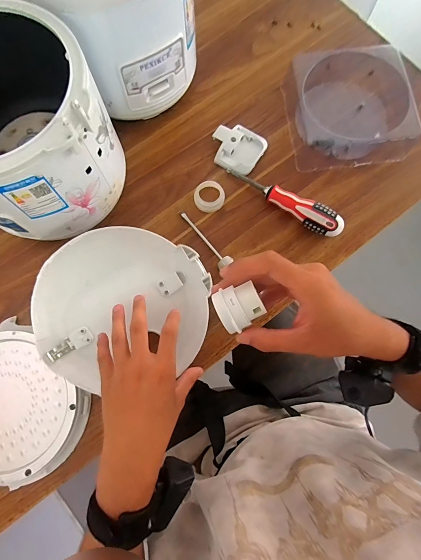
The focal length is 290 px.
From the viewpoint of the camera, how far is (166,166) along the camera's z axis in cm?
46.3

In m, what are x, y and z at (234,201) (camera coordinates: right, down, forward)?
(0.036, -0.119, 0.448)

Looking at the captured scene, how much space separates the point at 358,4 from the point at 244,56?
0.97 meters

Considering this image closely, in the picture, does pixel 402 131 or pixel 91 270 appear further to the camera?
pixel 402 131

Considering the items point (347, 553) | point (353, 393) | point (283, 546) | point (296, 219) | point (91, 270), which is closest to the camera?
point (347, 553)

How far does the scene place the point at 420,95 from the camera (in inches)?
19.41

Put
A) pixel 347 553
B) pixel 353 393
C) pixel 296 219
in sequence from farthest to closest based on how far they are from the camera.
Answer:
1. pixel 296 219
2. pixel 353 393
3. pixel 347 553

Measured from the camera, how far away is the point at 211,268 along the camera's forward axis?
16.35 inches

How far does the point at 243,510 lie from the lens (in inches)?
10.33

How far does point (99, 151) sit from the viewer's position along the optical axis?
1.081ft

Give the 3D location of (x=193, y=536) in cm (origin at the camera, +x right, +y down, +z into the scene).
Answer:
(-1.8, 28.6, 31.0)

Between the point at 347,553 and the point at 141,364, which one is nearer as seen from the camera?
the point at 347,553

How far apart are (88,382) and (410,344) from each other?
1.160 ft

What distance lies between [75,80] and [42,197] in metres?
0.12

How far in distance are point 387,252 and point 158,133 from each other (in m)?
1.31

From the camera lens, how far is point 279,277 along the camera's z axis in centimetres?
23.1

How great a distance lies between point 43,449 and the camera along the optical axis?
34.9 centimetres

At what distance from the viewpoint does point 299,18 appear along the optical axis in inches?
21.41

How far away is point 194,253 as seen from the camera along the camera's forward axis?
35.9 cm

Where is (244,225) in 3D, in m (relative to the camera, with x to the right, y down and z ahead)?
(0.050, -0.080, 0.436)

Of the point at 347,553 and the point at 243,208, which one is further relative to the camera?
the point at 243,208

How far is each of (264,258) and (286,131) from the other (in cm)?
34.2

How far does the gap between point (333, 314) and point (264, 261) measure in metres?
0.07
